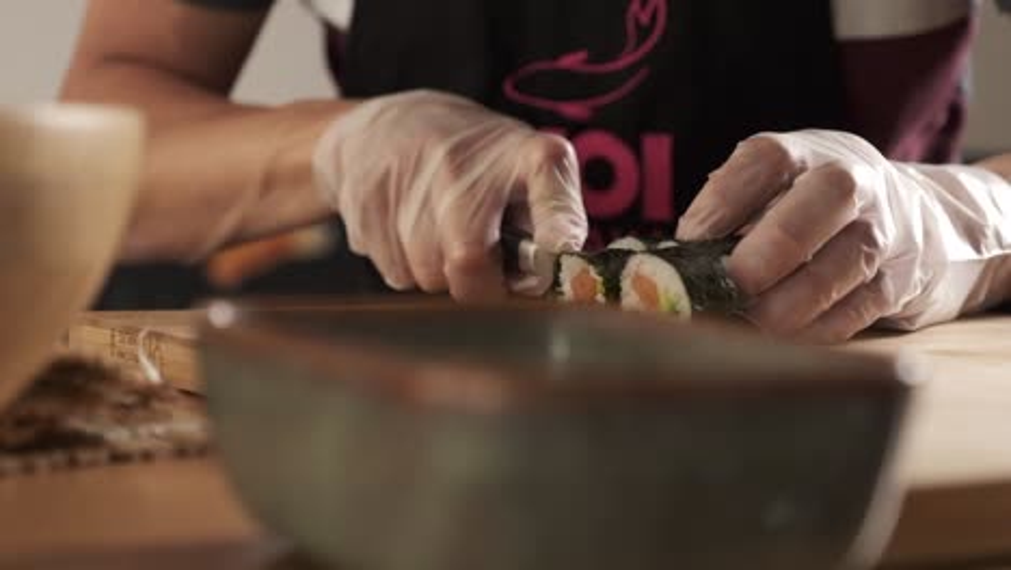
How far should the jaws open to grab the white latex glove at (448, 191) (cm)? Format: JSON
Answer:
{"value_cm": 9.6}
Distance from camera: which is greater, the cut sushi piece at (681, 281) or the white latex glove at (448, 191)? Format: JSON
Answer:
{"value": "white latex glove"}
The white latex glove at (448, 191) is how far from the cut sushi piece at (681, 281) (cm)? Format: JSON
Answer:
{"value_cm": 20.3}
